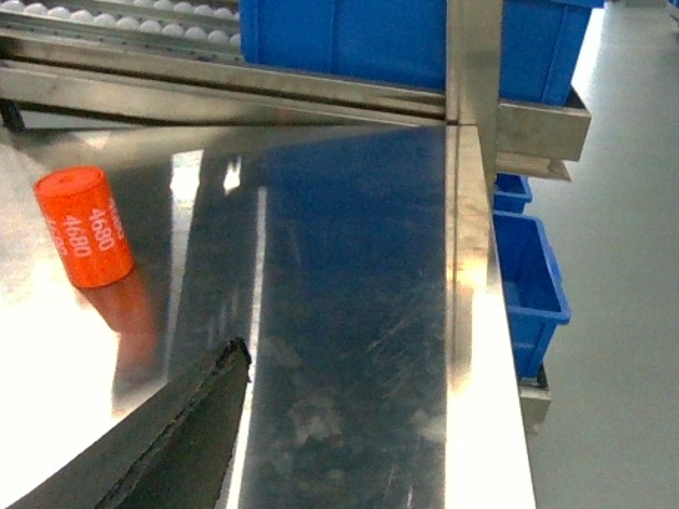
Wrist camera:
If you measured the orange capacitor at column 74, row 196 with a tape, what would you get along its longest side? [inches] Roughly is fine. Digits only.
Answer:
4
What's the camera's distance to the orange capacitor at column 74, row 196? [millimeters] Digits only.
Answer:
423
